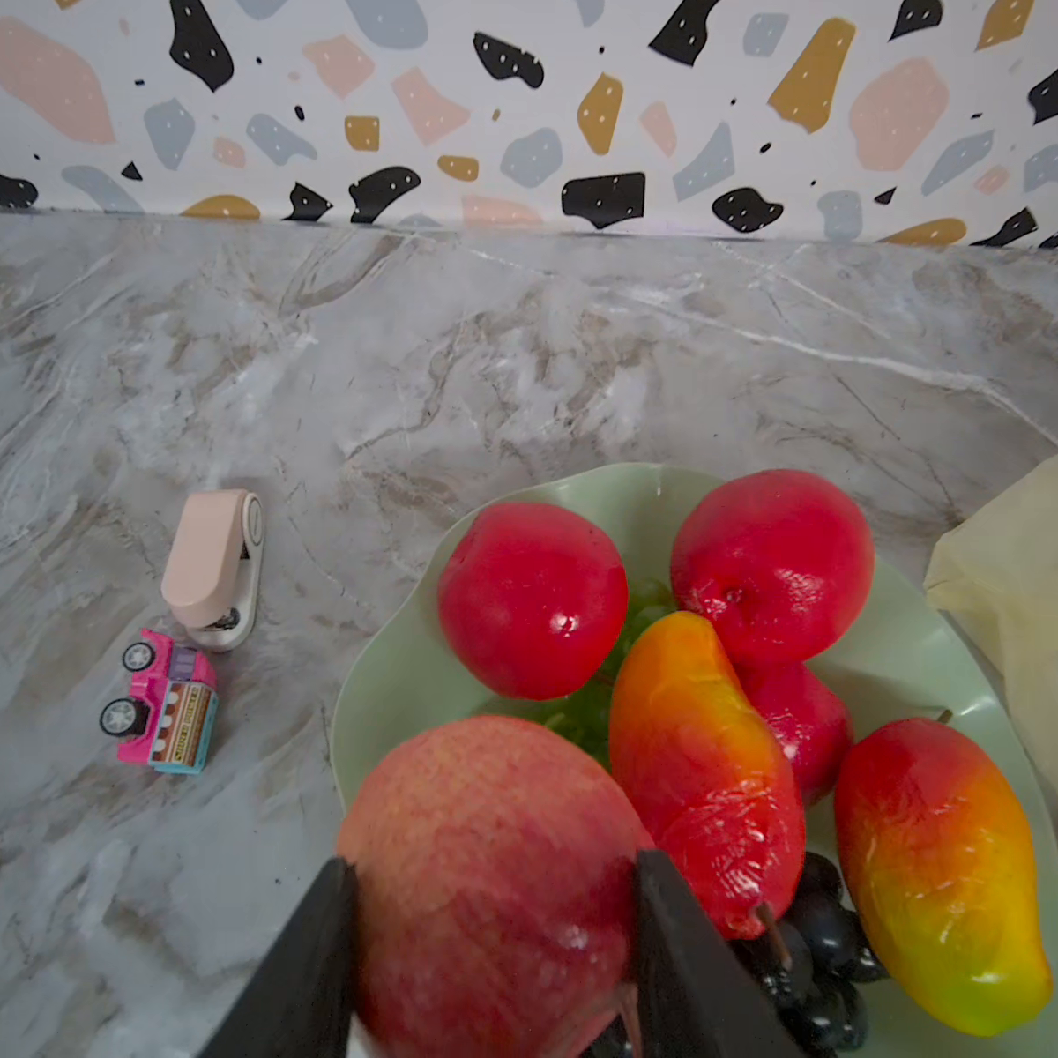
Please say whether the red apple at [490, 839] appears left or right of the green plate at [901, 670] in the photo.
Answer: left
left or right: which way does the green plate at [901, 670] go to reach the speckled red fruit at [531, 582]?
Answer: left
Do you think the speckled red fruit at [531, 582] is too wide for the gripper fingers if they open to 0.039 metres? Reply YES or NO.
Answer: YES
